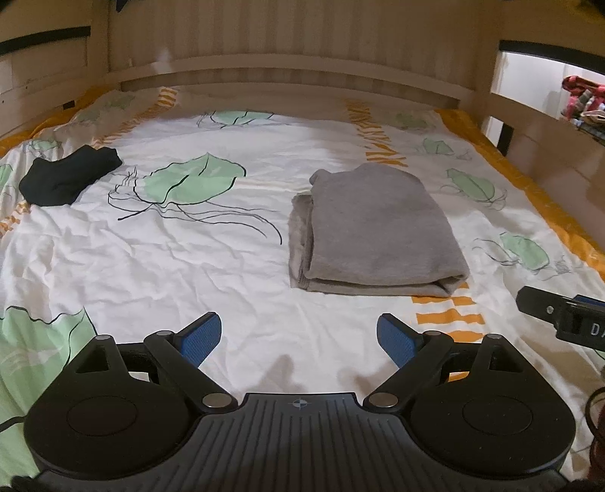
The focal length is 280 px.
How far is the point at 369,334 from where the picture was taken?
0.876 feet

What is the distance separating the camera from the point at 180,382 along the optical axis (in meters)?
0.07

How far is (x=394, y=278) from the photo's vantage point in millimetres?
295

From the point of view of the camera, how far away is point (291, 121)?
2.680 feet

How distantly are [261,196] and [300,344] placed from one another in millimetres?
295

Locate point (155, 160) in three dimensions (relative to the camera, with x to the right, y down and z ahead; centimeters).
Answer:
(-35.6, -22.9, 60.8)

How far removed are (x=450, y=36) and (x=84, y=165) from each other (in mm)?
1469

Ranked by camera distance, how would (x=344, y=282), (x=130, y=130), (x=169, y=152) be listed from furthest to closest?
(x=130, y=130) → (x=169, y=152) → (x=344, y=282)

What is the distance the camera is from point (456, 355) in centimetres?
8.3

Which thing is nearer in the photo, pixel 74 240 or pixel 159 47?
pixel 74 240

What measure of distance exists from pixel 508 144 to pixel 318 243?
1034 mm

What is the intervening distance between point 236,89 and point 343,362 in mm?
1219

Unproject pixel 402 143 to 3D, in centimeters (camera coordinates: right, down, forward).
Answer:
(31.5, -33.1, 77.0)

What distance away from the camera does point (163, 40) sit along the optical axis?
94.7 centimetres

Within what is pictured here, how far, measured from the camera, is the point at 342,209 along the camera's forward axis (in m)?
0.34

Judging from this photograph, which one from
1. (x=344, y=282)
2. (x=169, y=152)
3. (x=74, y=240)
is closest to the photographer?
(x=344, y=282)

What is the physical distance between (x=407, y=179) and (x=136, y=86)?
1387 mm

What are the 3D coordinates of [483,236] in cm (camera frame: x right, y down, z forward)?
(32.0, -2.8, 41.2)

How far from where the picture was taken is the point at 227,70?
3.491 ft

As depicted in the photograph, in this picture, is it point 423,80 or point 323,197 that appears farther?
point 423,80

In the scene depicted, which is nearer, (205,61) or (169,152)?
(169,152)

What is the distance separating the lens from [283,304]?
11.69 inches

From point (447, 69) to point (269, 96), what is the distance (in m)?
0.84
